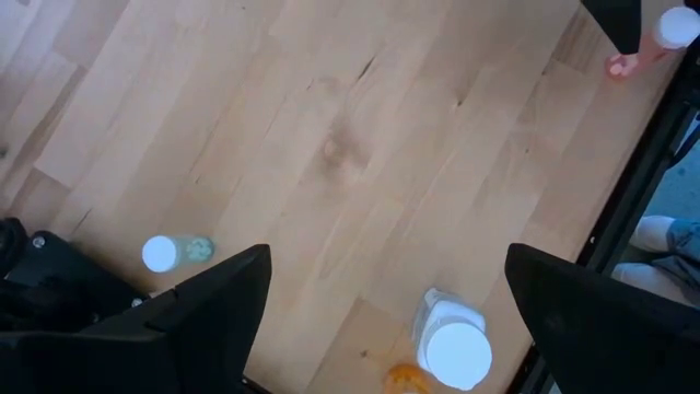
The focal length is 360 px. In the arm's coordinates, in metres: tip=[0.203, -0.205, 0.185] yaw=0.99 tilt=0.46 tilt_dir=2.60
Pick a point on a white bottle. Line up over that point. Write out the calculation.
White bottle: at (453, 342)
Where the gripper would land: (370, 249)
Gap right in the picture ≈ 0.047 m
Gap up in the picture ≈ -0.054 m
Picture right, in the arm's axes = (cos(yaw), sin(yaw)) = (cos(0.99), sin(0.99)) = (0.549, 0.836)
Picture up, in the arm's axes = (-sin(yaw), cos(yaw)) = (-0.836, 0.549)
Move = gap right · picture right + gap up · picture up = 0.047 · (0.549, 0.836) + (-0.054) · (-0.836, 0.549) = (0.071, 0.010) m
New position = tip + move = (0.203, -0.205) + (0.071, 0.010) = (0.274, -0.195) m
Distance to move = √(0.071² + 0.010²) = 0.072 m
Lined up before moving (within 0.02 m)? 0.072 ≥ 0.02, so no
